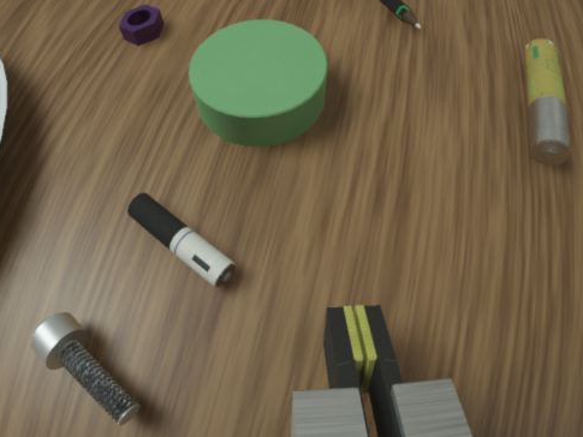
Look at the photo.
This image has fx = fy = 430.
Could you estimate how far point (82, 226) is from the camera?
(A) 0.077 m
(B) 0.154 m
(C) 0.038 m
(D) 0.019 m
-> B
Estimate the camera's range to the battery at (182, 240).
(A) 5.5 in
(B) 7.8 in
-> A
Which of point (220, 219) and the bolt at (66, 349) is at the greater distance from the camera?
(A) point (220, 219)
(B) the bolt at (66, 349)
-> A
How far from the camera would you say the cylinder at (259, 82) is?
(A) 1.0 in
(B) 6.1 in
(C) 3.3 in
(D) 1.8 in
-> B
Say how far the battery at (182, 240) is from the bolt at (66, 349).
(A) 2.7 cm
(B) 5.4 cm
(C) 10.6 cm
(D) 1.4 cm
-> B
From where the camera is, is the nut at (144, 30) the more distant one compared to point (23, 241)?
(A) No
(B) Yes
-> B
